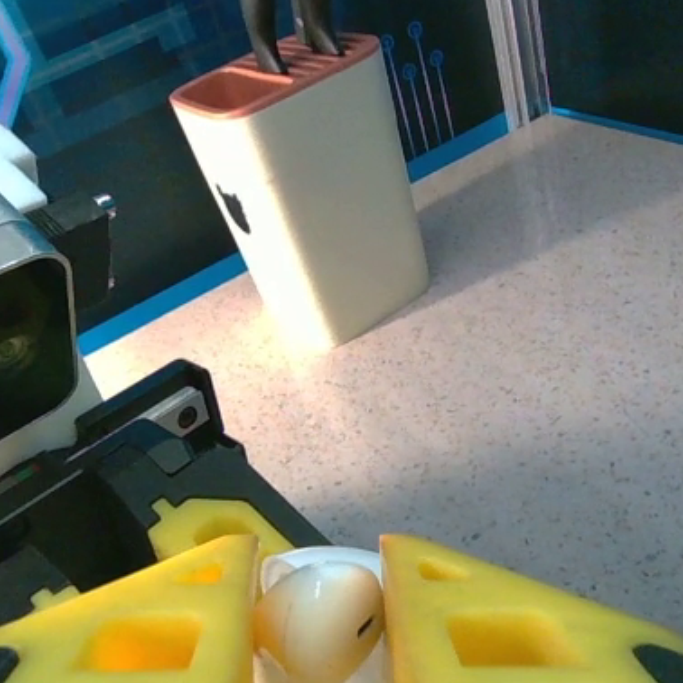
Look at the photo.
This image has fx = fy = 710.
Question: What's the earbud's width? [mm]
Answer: 15 millimetres

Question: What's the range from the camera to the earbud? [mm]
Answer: 84 millimetres

